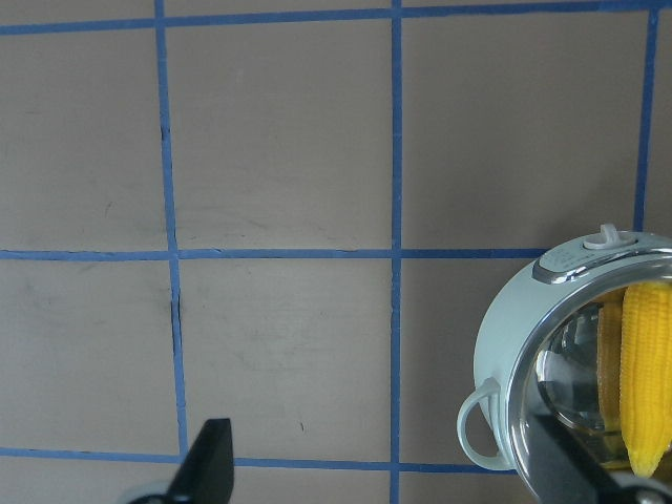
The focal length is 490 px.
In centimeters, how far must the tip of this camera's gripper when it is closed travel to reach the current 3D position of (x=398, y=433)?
40.3

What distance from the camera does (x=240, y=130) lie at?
50.5 centimetres

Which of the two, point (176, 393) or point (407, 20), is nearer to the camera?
point (407, 20)

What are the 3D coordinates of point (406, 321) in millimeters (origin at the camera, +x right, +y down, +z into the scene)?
(71, 75, 517)

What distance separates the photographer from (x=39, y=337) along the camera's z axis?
554 mm

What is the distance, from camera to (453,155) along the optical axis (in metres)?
0.491

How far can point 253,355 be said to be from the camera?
21.09 inches

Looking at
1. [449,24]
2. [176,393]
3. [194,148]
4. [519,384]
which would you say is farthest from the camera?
[176,393]

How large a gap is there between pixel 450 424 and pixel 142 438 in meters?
0.351

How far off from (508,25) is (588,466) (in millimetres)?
459

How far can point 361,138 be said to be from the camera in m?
0.496

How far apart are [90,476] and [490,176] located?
56.8 centimetres

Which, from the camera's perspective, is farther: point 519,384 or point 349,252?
point 349,252

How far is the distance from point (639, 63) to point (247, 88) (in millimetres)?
386

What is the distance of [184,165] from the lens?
0.514 meters

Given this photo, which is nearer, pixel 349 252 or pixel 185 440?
pixel 349 252

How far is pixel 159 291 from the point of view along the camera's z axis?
535 mm

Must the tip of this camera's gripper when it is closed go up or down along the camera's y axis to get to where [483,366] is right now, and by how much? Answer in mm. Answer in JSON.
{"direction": "down", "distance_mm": 48}

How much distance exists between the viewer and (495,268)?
50.3cm

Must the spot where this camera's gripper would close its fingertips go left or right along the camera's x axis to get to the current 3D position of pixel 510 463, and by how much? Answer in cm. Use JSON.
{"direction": "right", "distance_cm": 12.9}

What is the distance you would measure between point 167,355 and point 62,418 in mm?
154

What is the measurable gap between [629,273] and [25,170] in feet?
1.955

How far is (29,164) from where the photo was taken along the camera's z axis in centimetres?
52.8

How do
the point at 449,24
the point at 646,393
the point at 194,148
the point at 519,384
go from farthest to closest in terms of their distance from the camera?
the point at 194,148
the point at 449,24
the point at 646,393
the point at 519,384

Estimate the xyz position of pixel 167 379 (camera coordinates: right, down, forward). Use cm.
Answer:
(-19.5, 14.5, 54.8)

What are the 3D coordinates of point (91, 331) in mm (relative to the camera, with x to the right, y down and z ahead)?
(-281, 91, 547)

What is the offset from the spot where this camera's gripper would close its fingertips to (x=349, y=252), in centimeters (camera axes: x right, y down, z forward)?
(-0.3, -5.7, 35.2)
